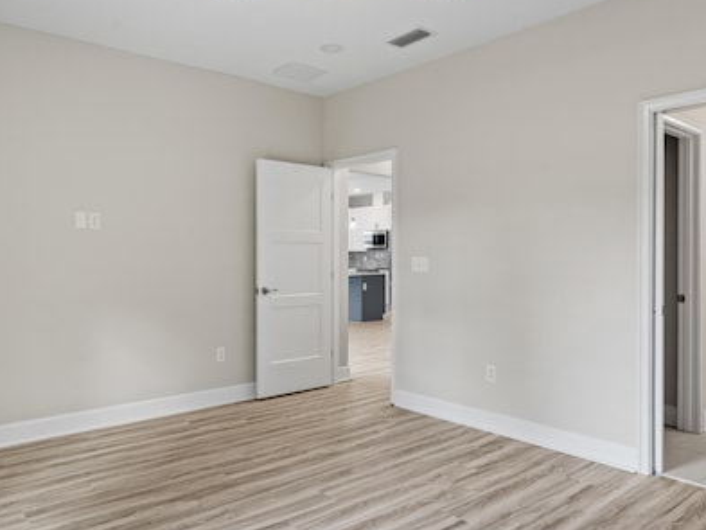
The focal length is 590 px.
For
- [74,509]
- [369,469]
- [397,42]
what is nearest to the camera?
[74,509]

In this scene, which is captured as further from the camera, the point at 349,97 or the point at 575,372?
the point at 349,97

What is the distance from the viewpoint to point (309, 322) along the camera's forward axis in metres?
5.61

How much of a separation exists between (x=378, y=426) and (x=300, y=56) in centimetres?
296

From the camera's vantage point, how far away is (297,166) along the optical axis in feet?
18.0

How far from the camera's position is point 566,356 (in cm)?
393

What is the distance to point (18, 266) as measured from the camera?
13.2 ft

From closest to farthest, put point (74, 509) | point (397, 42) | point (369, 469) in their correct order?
point (74, 509)
point (369, 469)
point (397, 42)

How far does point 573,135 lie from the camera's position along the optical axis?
3890 millimetres

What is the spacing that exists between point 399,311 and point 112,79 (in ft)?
9.67

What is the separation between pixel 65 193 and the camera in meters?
4.23

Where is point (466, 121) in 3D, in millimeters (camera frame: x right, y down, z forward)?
(866, -1105, 4551)

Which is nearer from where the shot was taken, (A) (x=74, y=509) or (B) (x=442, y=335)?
(A) (x=74, y=509)

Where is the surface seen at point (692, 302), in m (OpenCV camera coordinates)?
(2.50, 0.28, 4.39)

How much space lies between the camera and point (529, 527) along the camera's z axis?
283 cm

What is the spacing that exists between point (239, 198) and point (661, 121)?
131 inches

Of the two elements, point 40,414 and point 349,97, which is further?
point 349,97

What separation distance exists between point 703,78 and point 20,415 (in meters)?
4.78

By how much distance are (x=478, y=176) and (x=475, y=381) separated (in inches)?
61.2

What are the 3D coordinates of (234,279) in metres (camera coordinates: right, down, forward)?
(-1.07, 0.13, 5.23)

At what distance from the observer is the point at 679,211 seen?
14.6ft

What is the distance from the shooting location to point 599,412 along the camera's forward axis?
3.76 metres

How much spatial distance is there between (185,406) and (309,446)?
1.39m
